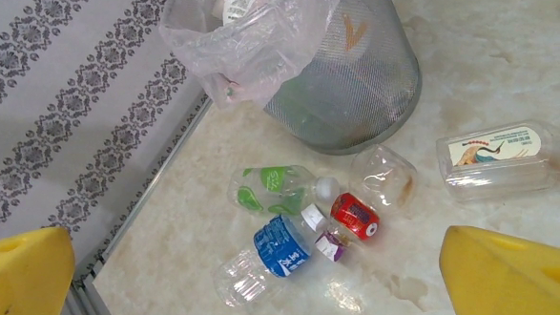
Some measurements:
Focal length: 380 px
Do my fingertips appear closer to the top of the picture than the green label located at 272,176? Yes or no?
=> No.
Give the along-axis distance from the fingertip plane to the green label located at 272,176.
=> 351 millimeters along the approach axis.
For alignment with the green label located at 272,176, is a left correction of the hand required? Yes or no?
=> no
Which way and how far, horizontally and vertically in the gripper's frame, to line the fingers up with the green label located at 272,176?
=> Move the gripper 25 millimeters to the right and 239 millimeters down.
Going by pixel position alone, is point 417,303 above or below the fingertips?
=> Point 417,303 appears below the fingertips in the photo.
